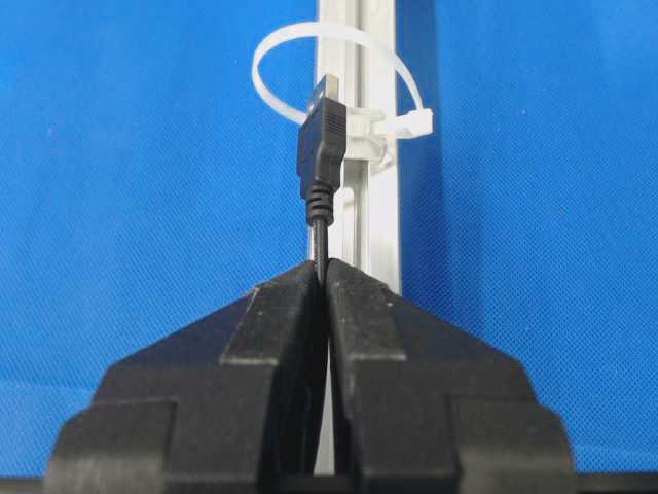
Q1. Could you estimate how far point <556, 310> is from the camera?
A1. 0.235 meters.

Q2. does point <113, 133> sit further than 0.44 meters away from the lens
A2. No.

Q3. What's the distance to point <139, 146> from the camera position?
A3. 0.257 meters.

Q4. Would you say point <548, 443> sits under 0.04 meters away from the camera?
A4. No.

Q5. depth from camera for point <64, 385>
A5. 0.217 meters.

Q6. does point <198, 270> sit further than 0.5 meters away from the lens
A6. No.

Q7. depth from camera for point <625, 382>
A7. 0.226 meters.

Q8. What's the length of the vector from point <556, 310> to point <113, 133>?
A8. 0.178 meters.

